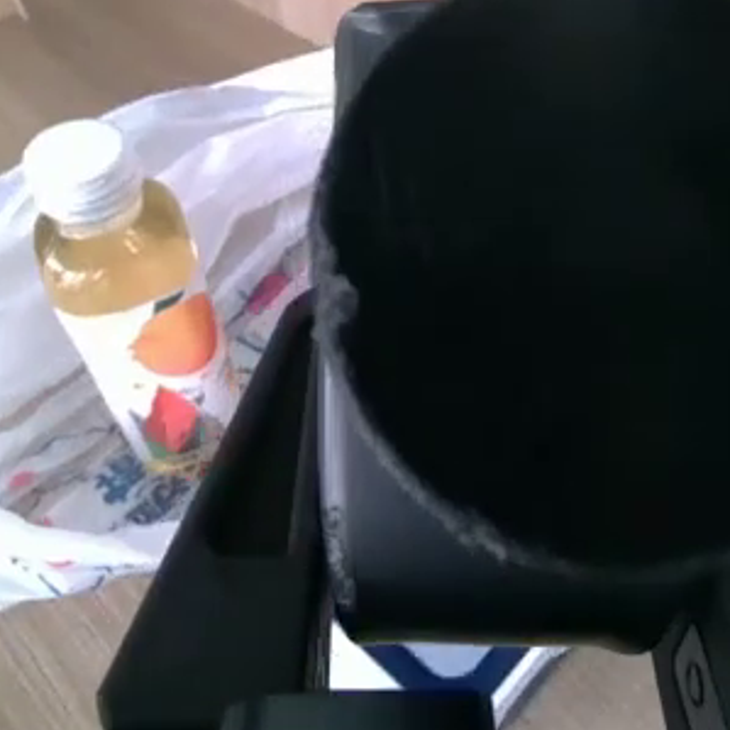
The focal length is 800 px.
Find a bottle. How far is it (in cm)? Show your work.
Position in the image: (113, 269)
Opposite edges: (59, 317), (198, 271)
Apparent span = √((198 − 59)² + (317 − 271)²) = 146 px
True span ≈ 5.8 cm
Depth = focal length × true span ÷ apparent span = 800 × 5.8 ÷ 146 = 31.8 cm
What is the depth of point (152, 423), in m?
0.375
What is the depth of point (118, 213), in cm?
29.8
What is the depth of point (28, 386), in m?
0.430
